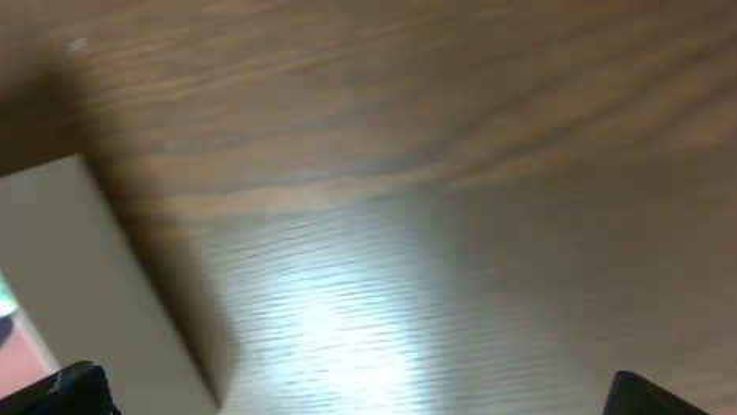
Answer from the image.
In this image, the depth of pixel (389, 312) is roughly 30.7 cm.
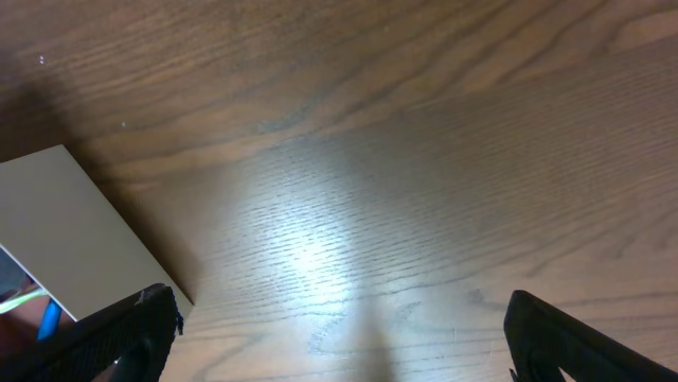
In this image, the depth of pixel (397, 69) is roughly 25.3 cm.
